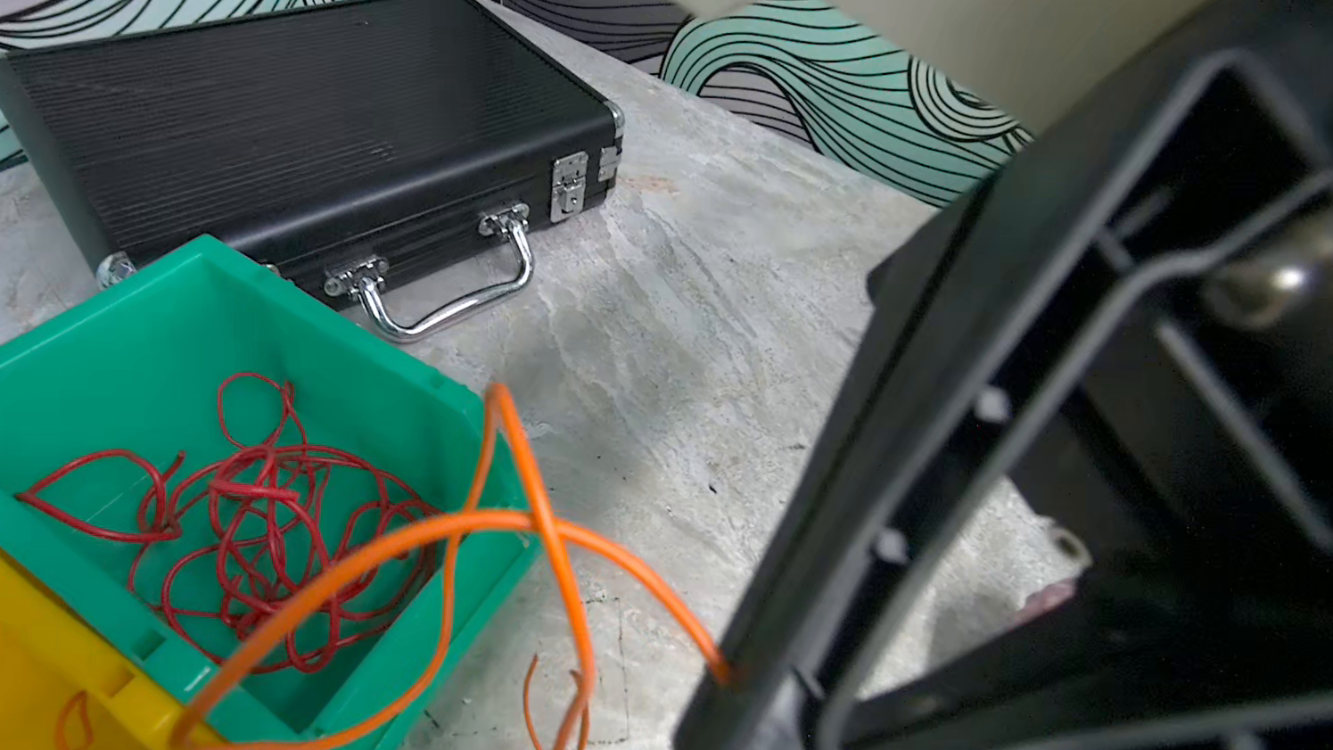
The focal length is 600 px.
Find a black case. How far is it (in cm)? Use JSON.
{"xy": [323, 135], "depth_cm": 32.6}
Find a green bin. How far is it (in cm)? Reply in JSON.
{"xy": [109, 380], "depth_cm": 23.2}
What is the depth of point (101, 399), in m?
0.23
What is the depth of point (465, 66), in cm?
39.0
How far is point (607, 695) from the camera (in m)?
0.24
